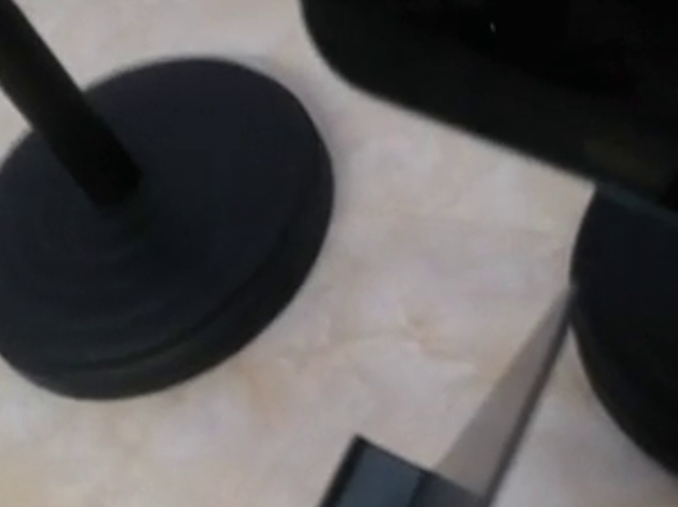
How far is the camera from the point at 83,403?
308 millimetres

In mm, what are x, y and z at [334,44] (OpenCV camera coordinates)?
(-1, -27, 150)

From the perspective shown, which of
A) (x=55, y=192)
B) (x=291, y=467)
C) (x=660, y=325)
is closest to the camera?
(x=660, y=325)

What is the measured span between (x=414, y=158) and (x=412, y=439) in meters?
0.086

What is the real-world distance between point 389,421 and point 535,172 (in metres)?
0.078

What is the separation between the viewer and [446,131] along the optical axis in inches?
12.72

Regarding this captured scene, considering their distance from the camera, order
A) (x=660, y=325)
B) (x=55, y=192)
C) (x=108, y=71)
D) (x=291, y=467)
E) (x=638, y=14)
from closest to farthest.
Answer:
(x=638, y=14) → (x=660, y=325) → (x=291, y=467) → (x=55, y=192) → (x=108, y=71)

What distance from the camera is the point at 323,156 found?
31.8 centimetres

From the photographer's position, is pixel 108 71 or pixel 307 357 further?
pixel 108 71

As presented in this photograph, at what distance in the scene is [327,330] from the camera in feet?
0.974

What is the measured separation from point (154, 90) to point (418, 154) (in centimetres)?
8.4

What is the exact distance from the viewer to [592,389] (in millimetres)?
264

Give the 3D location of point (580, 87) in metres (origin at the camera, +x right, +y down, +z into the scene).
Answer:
(0.027, -0.018, 0.127)

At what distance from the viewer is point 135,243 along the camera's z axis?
31.2 centimetres

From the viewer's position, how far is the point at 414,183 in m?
0.316

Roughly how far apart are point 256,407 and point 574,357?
80 millimetres

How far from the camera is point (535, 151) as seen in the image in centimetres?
13.3

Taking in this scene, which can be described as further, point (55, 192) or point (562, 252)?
point (55, 192)

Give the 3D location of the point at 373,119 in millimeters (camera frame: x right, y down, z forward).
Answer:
(10, -38, 334)

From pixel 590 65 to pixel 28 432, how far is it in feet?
0.739

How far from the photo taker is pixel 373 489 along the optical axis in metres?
0.199

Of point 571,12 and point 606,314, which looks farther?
point 606,314

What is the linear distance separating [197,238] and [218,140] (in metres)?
0.032
